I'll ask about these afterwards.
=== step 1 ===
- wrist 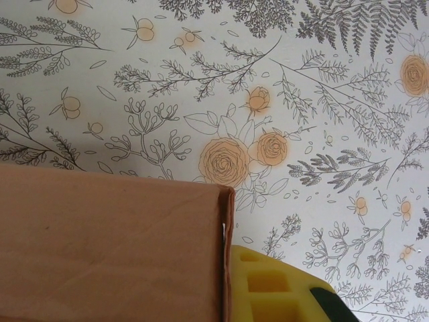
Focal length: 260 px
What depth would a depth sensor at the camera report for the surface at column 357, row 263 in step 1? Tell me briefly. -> Around 237 millimetres.
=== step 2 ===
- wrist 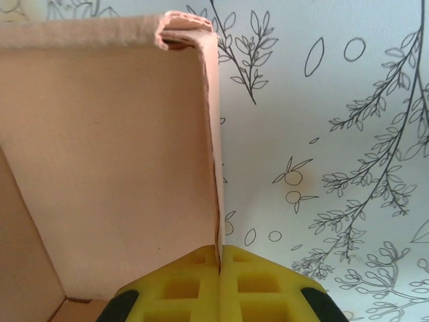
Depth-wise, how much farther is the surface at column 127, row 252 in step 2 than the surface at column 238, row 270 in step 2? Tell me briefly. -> That's about 55 millimetres.
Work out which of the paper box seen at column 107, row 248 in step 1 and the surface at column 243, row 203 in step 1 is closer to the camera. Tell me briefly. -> It's the paper box seen at column 107, row 248 in step 1.
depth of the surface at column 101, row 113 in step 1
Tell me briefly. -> Around 166 millimetres.
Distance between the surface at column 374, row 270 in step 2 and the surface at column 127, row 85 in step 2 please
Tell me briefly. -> roughly 130 millimetres
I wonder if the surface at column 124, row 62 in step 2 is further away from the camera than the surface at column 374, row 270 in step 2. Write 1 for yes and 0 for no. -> 0
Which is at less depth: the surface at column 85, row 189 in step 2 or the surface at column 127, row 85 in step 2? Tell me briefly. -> I'd say the surface at column 127, row 85 in step 2.
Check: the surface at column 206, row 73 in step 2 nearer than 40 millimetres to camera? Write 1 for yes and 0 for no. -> 0
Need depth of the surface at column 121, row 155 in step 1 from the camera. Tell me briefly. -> It's 171 millimetres away.
